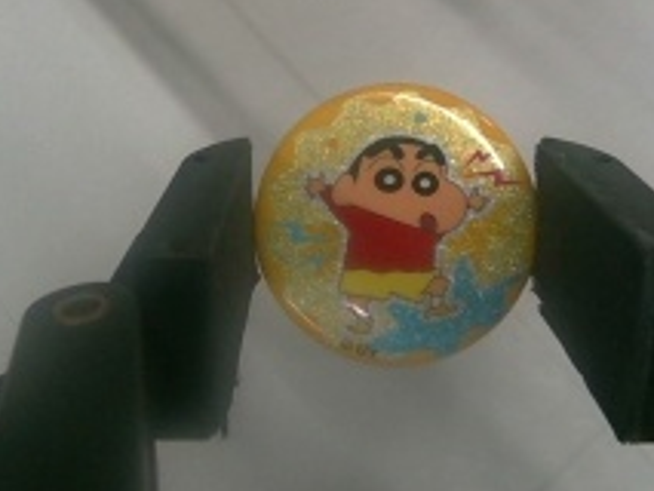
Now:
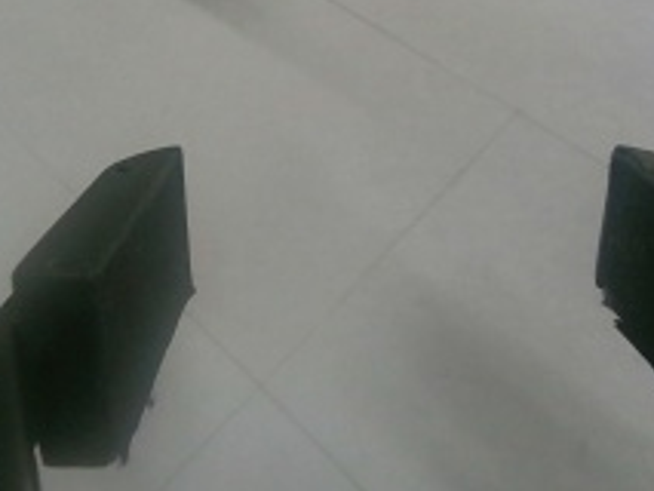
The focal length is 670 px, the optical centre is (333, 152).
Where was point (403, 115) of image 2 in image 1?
[474, 391]
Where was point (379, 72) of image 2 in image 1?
hidden
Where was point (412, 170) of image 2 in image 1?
[476, 475]
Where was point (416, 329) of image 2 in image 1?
out of view
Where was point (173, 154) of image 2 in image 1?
on the gripper
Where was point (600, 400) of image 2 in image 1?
out of view
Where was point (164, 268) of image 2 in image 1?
on the gripper
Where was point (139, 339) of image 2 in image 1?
on the gripper
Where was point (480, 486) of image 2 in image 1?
out of view
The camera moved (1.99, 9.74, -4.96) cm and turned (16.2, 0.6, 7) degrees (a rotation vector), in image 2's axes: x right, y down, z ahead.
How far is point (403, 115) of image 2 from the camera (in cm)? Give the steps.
Same point in image 1: (474, 391)
Lens distortion: small
Without the rotation = (474, 391) rotated by (-16.2, -0.6, -7) degrees = (533, 611)
Parallax in y = 611 - 115 = 496 px
Pixels from centre = 611 - 152 = 459 px
Depth = (focal length * move down - pixels from centre * move ahead) / parallax = (670 * 9.74 - 459 * (-4.96)) / 496 = (6525.8 - (-2276.64)) / 496 = 8802.44 / 496 = 17.7 cm
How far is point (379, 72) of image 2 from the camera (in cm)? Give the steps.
Same point in image 1: hidden, so can't triangulate
Estimated depth ≈ 18.5 cm
